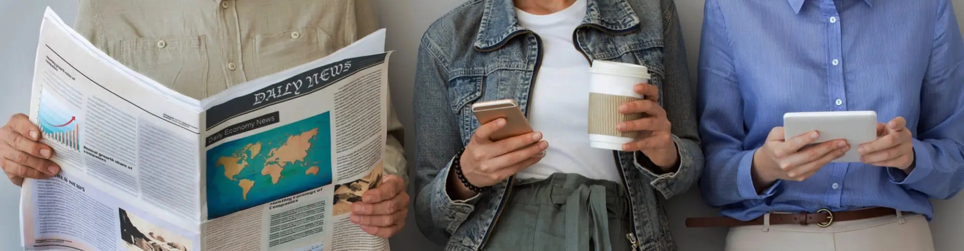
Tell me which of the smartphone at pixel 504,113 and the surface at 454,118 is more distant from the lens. surface at 454,118
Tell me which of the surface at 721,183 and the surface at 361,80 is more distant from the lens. surface at 721,183
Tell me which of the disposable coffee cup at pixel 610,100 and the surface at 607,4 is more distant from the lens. surface at 607,4
